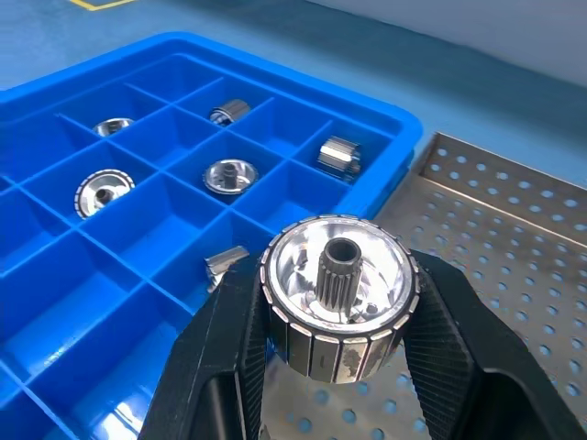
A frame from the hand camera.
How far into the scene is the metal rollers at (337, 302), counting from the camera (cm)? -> 7.7 centimeters
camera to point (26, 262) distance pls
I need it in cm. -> 16.6 centimeters
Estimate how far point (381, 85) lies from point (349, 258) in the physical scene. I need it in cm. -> 35.8 centimeters
